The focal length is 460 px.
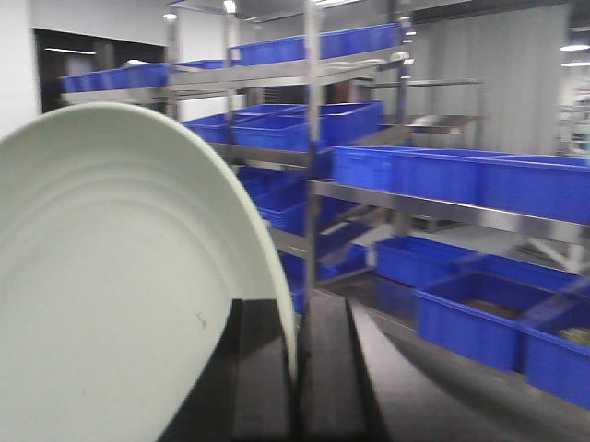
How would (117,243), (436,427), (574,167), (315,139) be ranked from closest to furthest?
1. (436,427)
2. (117,243)
3. (574,167)
4. (315,139)

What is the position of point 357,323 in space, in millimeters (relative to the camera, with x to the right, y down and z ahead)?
(14, 27, 105)

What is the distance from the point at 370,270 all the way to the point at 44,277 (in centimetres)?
220.2

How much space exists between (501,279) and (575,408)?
663 mm

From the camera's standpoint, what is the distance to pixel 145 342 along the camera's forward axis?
0.568 feet

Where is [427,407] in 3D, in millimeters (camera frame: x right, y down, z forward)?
(21, 32, 74)

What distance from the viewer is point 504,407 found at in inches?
73.80

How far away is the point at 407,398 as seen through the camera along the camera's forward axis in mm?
77

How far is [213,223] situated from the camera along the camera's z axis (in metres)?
0.158

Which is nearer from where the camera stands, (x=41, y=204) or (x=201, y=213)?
(x=201, y=213)

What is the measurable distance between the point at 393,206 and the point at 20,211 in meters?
1.649

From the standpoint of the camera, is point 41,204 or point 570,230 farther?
point 570,230

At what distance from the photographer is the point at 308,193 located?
6.595 feet

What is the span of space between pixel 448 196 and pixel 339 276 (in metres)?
0.723

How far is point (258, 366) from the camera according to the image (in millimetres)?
91

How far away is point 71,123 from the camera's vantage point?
0.598ft

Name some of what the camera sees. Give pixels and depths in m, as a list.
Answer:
- pale green plate (111, 285): 0.183 m

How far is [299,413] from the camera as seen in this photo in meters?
0.081
